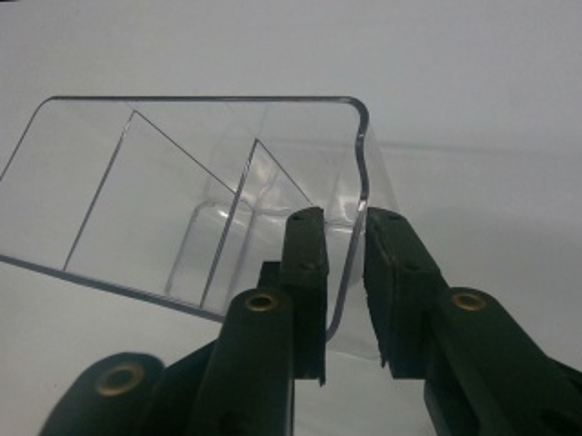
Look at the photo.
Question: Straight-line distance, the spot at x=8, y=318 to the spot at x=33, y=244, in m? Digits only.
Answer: 0.051

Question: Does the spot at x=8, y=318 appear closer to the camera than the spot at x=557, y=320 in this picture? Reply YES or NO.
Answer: NO

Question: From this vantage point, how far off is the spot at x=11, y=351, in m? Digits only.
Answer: 0.257

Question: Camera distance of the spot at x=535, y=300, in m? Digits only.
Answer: 0.156

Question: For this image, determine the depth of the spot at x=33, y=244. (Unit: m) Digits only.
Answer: 0.279

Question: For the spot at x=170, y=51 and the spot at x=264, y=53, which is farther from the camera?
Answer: spot at x=170, y=51

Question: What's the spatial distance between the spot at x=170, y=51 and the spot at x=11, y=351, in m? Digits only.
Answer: 0.234

